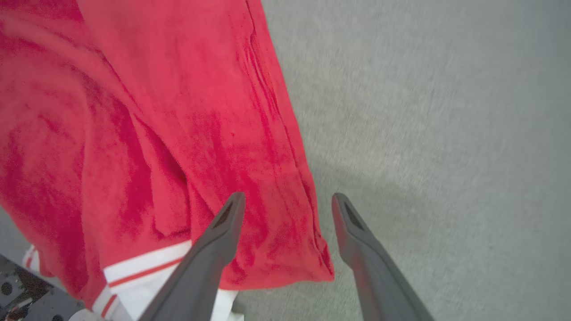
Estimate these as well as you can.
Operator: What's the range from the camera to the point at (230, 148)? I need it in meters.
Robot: 0.166 m
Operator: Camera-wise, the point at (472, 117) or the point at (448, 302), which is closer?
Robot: the point at (448, 302)
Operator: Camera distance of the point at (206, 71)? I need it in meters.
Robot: 0.174 m
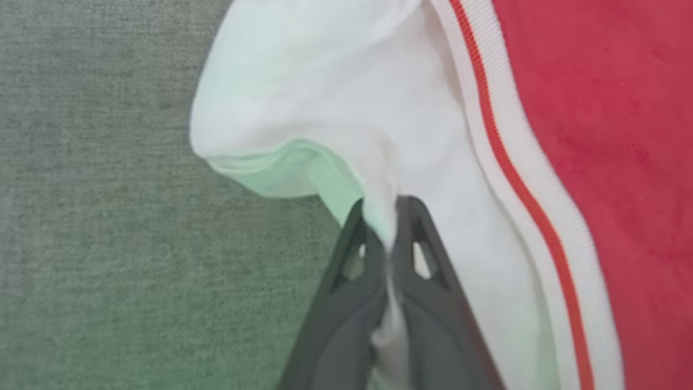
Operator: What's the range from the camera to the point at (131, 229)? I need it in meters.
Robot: 0.120 m
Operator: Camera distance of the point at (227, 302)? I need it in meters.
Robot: 0.121 m
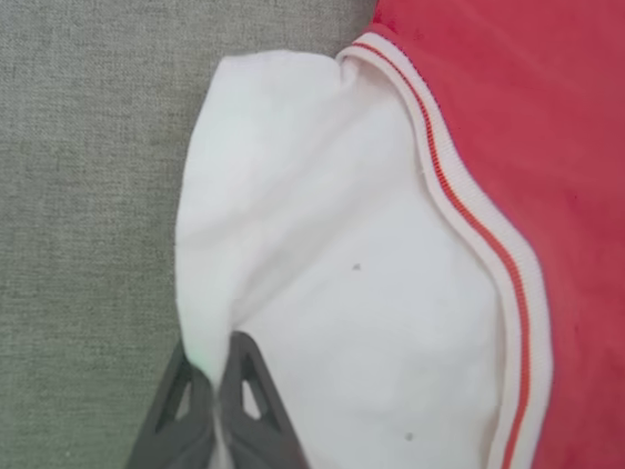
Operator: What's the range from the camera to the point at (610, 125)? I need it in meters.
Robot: 0.195 m
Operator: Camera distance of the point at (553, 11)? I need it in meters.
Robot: 0.204 m
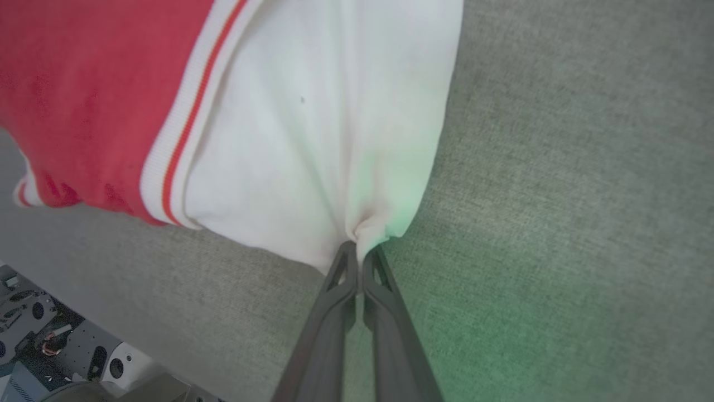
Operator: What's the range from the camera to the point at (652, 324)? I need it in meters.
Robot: 0.086 m
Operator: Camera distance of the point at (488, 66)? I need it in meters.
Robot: 0.090 m
